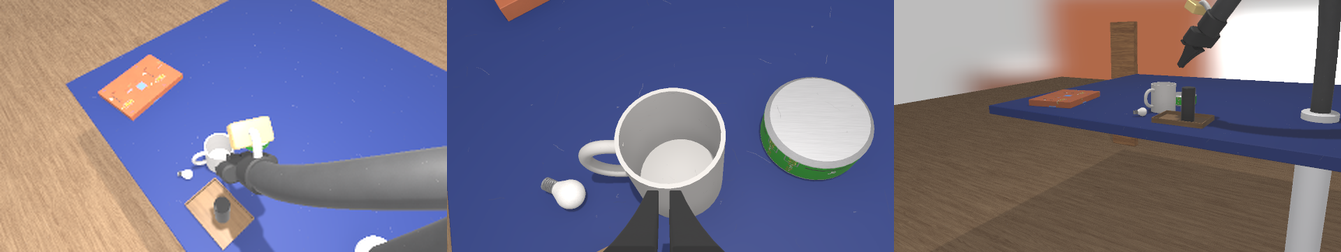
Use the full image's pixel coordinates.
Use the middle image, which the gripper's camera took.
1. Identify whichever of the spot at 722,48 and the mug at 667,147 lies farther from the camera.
the spot at 722,48
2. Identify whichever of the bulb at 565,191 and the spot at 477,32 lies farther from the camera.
the spot at 477,32
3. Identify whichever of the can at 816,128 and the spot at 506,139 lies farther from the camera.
the spot at 506,139
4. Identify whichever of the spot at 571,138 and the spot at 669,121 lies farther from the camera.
the spot at 571,138
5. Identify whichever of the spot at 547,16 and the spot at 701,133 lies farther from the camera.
the spot at 547,16
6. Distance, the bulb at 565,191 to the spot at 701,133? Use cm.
~12.3 centimetres
